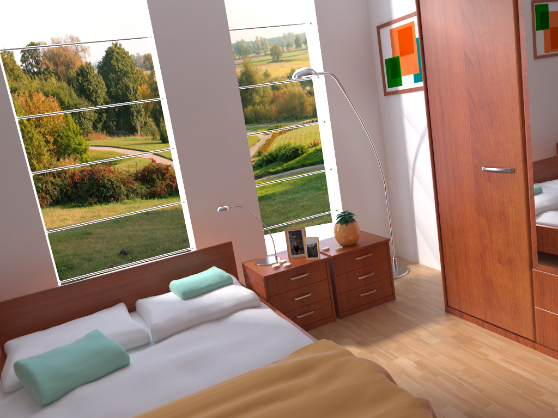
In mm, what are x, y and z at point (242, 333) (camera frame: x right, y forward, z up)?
(-180, 2404, -622)

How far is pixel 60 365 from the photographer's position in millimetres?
2093

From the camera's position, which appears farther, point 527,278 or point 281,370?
point 527,278

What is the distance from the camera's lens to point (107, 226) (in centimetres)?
509

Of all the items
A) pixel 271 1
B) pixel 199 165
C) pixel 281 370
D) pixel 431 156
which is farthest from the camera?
pixel 271 1

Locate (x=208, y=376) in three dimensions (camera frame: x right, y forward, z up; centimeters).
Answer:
(-29, 202, -70)

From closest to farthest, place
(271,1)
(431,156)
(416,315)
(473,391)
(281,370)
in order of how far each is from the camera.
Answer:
(281,370) < (473,391) < (431,156) < (416,315) < (271,1)

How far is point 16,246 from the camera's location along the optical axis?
114 inches

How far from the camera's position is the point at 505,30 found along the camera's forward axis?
2.14 meters

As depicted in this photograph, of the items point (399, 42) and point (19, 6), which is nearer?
point (399, 42)

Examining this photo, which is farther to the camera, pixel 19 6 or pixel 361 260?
pixel 19 6

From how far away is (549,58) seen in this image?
1981 mm

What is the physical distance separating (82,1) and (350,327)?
406 centimetres

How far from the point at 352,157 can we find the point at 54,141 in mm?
2975

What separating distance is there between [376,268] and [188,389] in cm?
160

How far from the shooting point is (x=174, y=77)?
316 centimetres

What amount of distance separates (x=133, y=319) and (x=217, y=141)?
4.25ft

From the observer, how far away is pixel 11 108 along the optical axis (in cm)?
280

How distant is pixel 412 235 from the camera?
3820 millimetres

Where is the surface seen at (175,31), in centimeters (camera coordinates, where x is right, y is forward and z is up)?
(-67, 313, 115)

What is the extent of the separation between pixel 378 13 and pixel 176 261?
2.33 meters

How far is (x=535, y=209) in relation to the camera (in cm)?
220

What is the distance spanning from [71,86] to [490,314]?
4.27 m
